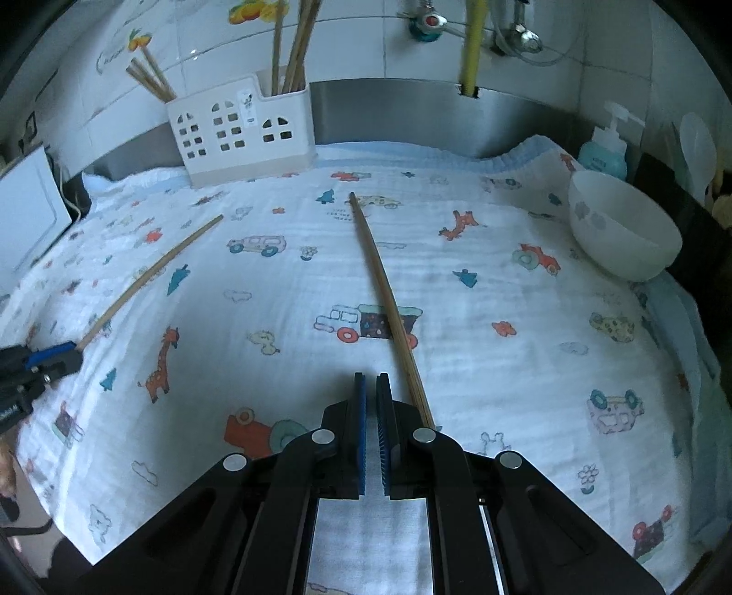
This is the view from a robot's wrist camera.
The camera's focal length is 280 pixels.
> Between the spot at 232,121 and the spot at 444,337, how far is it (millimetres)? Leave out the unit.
333
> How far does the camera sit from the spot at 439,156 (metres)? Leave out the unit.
0.345
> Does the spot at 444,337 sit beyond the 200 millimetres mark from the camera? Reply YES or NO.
NO
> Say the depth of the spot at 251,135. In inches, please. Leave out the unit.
10.8
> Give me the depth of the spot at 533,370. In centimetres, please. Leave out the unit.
12.8
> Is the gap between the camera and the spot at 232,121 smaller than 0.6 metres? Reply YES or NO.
YES
